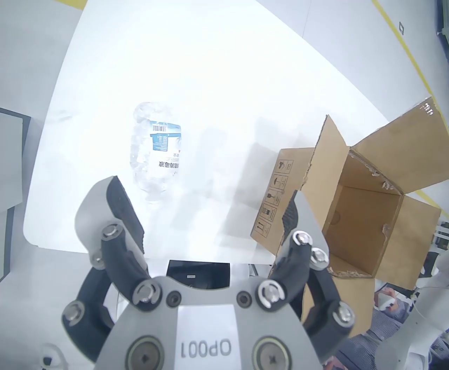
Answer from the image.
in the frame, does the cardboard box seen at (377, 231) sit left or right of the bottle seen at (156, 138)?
right
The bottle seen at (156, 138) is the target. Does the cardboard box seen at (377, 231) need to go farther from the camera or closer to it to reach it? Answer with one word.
closer
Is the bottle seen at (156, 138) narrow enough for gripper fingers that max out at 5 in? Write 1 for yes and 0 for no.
1
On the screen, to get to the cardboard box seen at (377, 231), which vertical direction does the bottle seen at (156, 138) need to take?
down
